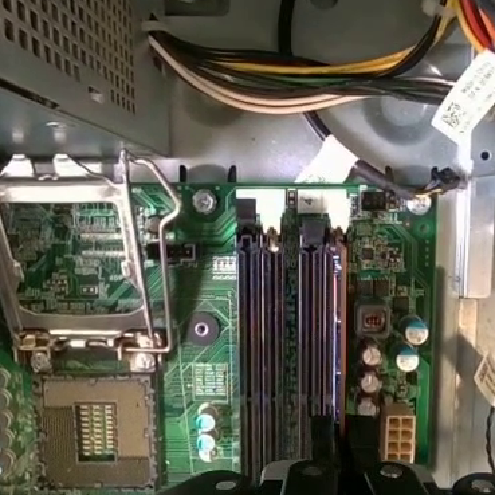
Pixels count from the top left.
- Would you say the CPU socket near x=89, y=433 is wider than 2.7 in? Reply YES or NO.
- NO
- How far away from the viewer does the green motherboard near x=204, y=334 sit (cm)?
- Looks like 18.3 cm.
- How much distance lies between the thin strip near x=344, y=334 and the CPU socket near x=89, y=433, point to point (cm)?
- Just about 9.7 cm.
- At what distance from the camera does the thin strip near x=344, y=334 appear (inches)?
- Its depth is about 6.8 in.
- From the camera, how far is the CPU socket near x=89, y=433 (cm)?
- It's roughly 18.7 cm from the lens.
